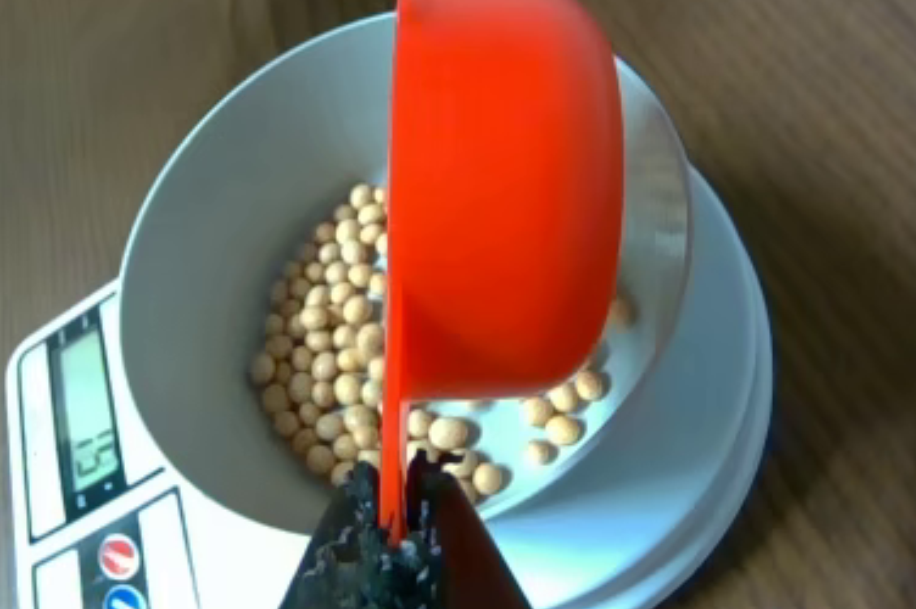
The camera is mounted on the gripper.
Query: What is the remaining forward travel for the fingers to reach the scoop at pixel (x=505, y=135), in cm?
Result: Approx. 2.3cm.
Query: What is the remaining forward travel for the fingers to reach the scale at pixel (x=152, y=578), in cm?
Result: Approx. 8.5cm.
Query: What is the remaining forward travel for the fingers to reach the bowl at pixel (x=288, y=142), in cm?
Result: Approx. 12.4cm.
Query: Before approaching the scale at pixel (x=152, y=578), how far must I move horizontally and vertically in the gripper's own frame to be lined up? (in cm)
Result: Left 6.0cm; down 9.4cm.
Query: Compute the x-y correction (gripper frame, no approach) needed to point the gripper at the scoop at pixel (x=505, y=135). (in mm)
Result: Right 16mm; up 45mm.
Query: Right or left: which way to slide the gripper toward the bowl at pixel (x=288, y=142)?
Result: Left.
